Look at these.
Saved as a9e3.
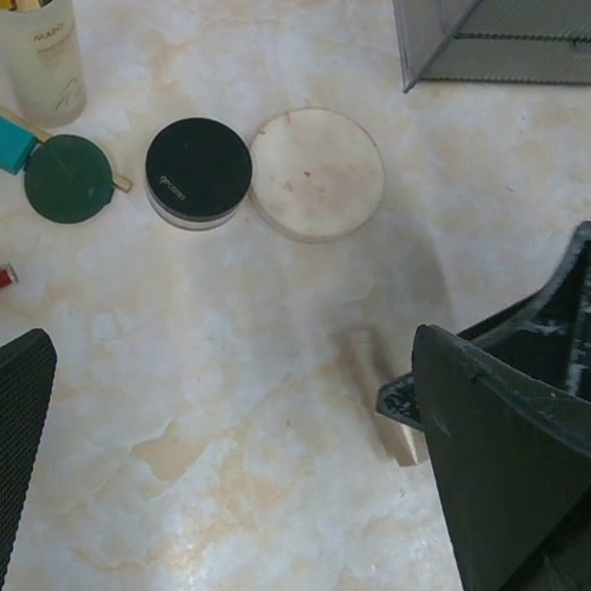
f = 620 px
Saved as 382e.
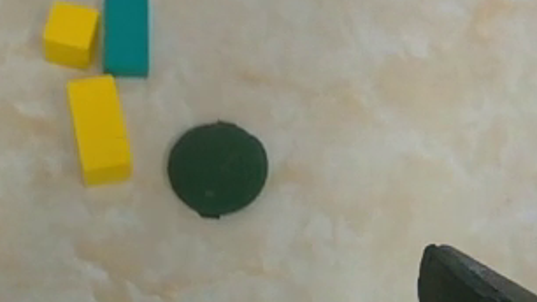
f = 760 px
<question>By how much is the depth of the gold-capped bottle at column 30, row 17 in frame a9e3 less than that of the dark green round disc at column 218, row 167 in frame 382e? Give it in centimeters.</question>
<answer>12.0</answer>
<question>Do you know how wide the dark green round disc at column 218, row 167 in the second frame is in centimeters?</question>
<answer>5.2</answer>
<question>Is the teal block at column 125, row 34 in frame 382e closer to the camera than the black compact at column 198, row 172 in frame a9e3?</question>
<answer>no</answer>
